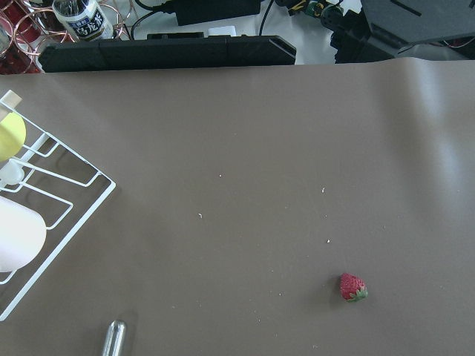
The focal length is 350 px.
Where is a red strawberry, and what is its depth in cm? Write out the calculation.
Location: (353, 291)
Opposite edges: (354, 275), (354, 301)
Span in the image = 301 - 275 = 26 px
Physical span: about 3.1 cm
Depth = focal length * physical span / span in the image = 350 * 3.1 / 26 = 41.7 cm
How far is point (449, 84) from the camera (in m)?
0.532
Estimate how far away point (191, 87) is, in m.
0.532
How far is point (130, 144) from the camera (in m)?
0.507
